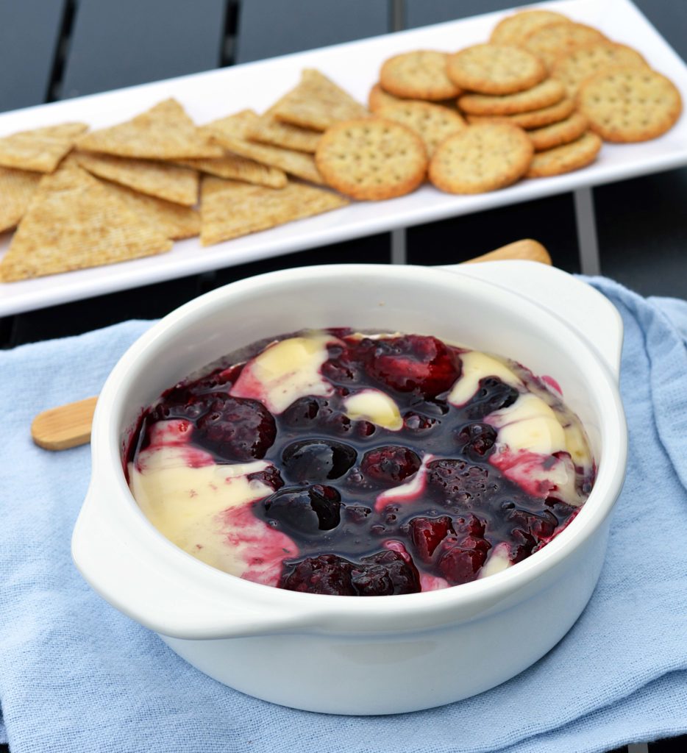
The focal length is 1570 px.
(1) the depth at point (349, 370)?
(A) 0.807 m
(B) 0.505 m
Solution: B
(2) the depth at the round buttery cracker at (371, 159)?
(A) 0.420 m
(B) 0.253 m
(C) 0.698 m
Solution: C
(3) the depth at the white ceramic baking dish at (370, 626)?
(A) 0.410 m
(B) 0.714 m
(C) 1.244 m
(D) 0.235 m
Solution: A
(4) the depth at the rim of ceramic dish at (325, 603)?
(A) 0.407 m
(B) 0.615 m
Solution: A
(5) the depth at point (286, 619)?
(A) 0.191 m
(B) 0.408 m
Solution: B
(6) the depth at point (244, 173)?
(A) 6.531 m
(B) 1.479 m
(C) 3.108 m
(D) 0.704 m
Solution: D
